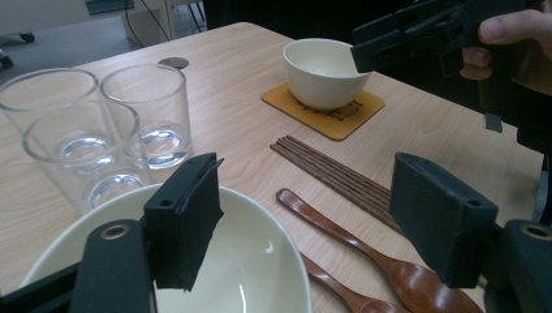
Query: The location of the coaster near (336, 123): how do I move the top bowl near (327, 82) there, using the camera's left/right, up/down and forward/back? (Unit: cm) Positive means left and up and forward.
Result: [-1.9, -4.3, 4.1]
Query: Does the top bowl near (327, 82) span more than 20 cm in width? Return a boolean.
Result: false
